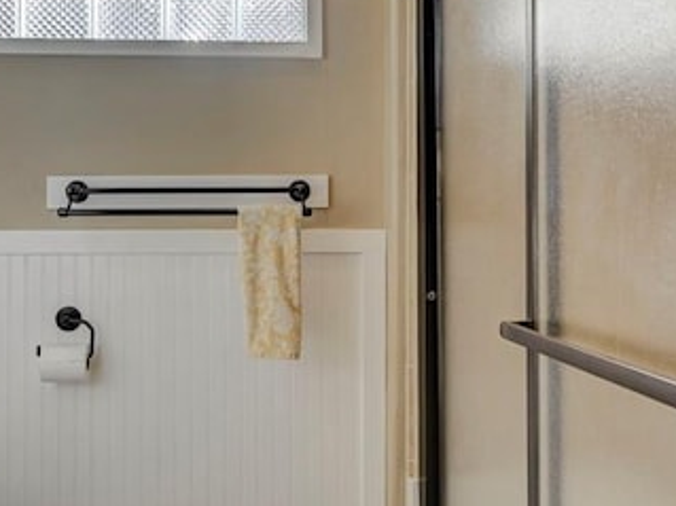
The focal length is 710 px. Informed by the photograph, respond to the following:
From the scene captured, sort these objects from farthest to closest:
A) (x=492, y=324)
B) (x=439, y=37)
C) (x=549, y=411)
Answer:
(x=439, y=37) > (x=492, y=324) > (x=549, y=411)

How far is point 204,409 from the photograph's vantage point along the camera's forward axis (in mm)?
1806

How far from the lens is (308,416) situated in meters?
1.86

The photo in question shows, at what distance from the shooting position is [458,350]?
1659mm

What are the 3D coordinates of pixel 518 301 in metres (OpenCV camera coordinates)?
(0.31, 0.09, 1.34)

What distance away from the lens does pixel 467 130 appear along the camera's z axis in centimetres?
160

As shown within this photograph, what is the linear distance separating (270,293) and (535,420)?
68 centimetres

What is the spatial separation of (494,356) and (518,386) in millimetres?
123

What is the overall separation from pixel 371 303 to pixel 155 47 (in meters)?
0.86

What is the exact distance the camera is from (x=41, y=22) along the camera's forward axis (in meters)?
1.72

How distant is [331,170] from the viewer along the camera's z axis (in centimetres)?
186

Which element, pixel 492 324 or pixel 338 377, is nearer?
pixel 492 324

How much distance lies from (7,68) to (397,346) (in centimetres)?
122

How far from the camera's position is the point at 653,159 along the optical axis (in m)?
0.97

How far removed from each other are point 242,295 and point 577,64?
971mm

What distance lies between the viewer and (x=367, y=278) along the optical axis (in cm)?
187

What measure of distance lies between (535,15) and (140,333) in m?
1.15

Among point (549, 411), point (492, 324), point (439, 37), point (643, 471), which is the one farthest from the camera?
point (439, 37)

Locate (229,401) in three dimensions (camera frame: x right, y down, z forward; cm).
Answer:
(-28, 39, 182)

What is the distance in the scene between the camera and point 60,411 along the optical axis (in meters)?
1.73

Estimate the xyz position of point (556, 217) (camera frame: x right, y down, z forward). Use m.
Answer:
(0.34, -0.06, 1.20)

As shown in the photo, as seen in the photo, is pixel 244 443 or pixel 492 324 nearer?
pixel 492 324

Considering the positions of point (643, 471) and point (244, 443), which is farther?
point (244, 443)
